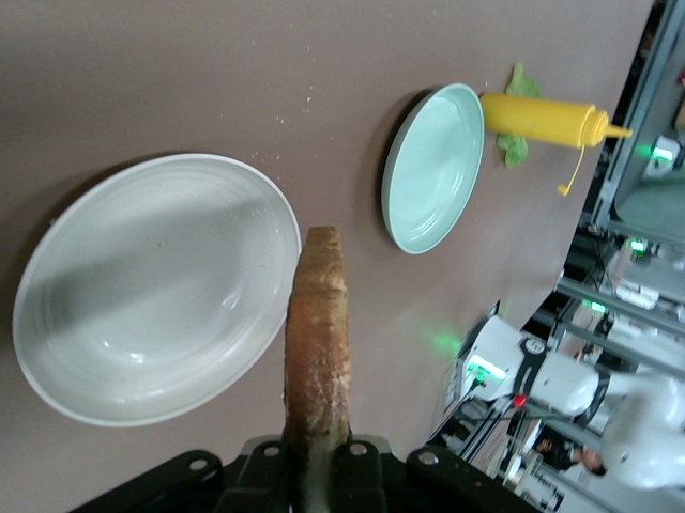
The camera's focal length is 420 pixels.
pixel of the slice: (317, 343)
plate in frame: yes
